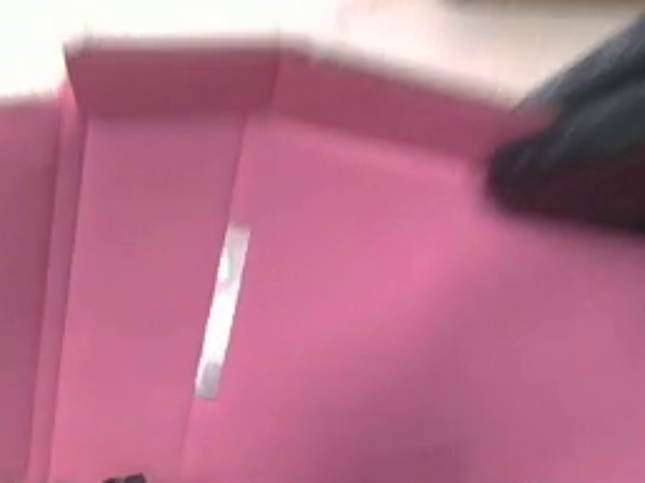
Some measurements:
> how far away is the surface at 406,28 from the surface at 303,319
4.9 inches or so.
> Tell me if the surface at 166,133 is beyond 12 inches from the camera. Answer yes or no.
No.
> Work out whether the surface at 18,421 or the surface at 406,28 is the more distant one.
The more distant is the surface at 406,28.
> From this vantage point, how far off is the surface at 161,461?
The surface at 161,461 sits about 7.1 inches away.
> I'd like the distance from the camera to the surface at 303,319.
Looks like 6.6 inches.
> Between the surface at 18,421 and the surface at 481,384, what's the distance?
Close to 3.2 inches.
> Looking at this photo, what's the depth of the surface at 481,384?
Its depth is about 6.7 inches.
